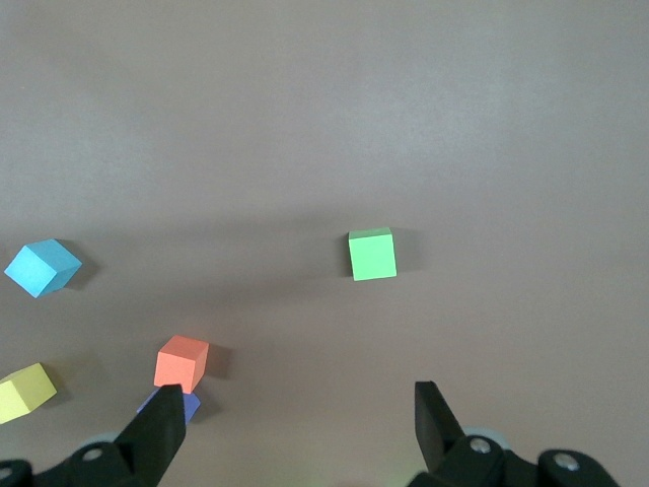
Before grasping, in my camera's picture, do I need to go up or down to point straight at the green block at pixel <370, 246>? Up.
gripper has to go left to reach the green block at pixel <370, 246>? Reply YES or NO. NO.
How far is the green block at pixel <370, 246> beyond where the jaws currently end, along the gripper axis? Roughly is fine. 39 centimetres.
